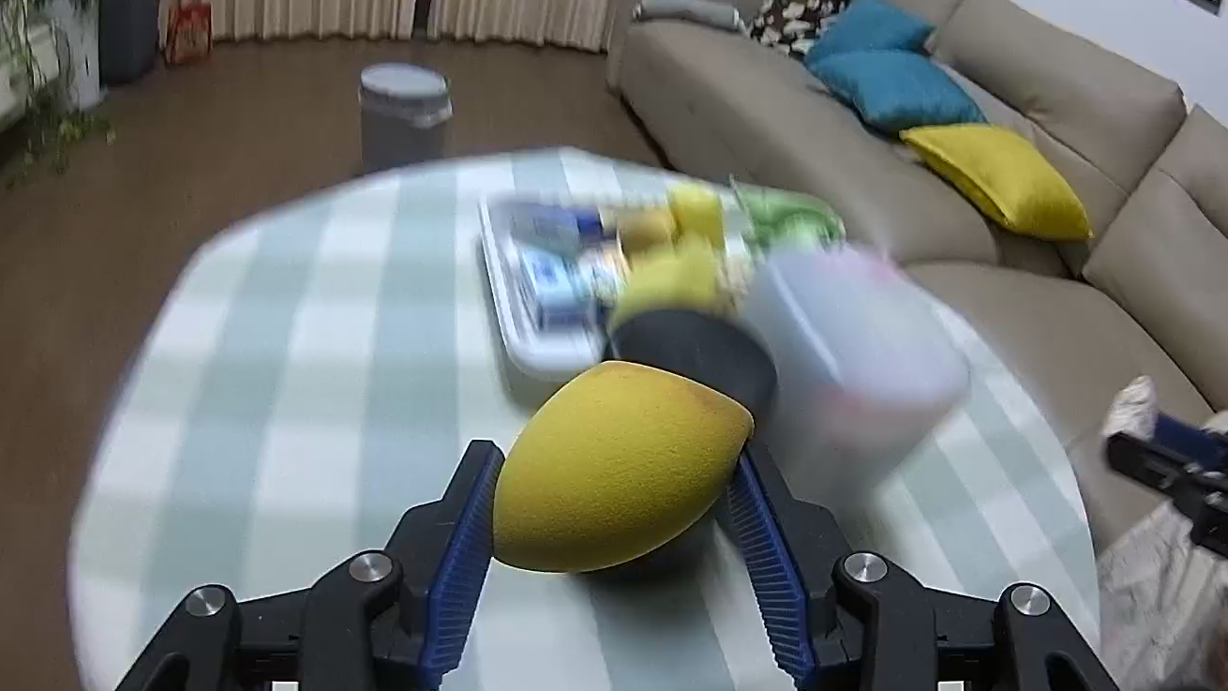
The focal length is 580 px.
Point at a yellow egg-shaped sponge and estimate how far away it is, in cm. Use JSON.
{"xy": [619, 473], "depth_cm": 9.9}
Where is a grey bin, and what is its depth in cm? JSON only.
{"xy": [402, 109], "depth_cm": 115.0}
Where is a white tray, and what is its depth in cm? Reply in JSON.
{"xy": [515, 310], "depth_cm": 34.2}
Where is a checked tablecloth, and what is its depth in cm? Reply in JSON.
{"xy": [337, 366], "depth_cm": 31.1}
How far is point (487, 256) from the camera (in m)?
0.376
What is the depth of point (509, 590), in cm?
23.2
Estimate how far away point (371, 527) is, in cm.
23.9
